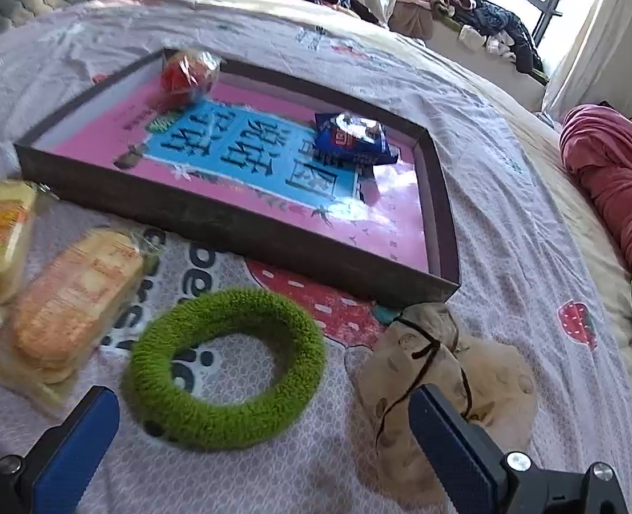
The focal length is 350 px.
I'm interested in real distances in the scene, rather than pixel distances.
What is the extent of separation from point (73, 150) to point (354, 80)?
0.38 m

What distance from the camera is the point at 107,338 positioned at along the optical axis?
5.34 inches

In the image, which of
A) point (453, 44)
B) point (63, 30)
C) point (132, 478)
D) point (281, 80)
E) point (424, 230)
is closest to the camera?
point (132, 478)

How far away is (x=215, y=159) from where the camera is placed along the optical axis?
24.6 cm

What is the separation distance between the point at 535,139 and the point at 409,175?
761 mm

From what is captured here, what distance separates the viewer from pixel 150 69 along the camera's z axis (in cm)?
30.1

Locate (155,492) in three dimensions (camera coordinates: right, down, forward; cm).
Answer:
(-5.5, 8.4, 9.5)

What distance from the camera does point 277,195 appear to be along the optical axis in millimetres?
239

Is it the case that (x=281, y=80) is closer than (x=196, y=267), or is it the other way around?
(x=196, y=267)

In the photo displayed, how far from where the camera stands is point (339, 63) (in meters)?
0.49

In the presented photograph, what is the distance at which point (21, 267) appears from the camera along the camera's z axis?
0.13 metres

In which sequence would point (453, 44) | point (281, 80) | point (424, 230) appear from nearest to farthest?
point (424, 230) → point (281, 80) → point (453, 44)

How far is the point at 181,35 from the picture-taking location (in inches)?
16.59

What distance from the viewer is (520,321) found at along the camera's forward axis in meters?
0.23

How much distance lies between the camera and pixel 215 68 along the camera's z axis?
0.27 m

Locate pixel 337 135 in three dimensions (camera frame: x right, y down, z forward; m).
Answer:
(0.020, -0.103, 0.286)

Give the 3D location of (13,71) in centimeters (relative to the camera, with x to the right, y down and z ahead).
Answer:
(-36.0, -24.9, 26.7)

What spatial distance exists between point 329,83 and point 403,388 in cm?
39.6

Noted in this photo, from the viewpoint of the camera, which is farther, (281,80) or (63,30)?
(63,30)

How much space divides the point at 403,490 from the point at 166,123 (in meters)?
0.30

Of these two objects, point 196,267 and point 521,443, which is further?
point 196,267

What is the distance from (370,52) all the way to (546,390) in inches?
27.79

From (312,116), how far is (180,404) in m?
0.31
